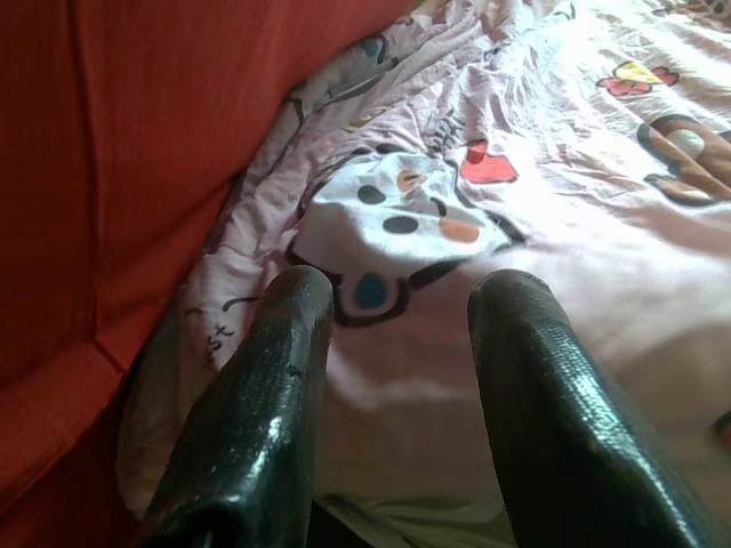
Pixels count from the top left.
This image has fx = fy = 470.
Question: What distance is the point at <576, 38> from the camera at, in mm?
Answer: 603 millimeters.

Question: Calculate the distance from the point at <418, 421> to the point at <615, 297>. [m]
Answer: 0.162 meters.

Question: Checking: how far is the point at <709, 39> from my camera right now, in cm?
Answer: 63.2 centimeters.

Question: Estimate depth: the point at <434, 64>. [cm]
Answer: 57.3 centimeters.

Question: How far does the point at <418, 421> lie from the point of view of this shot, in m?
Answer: 0.273 meters.

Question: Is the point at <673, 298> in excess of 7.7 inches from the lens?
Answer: Yes.

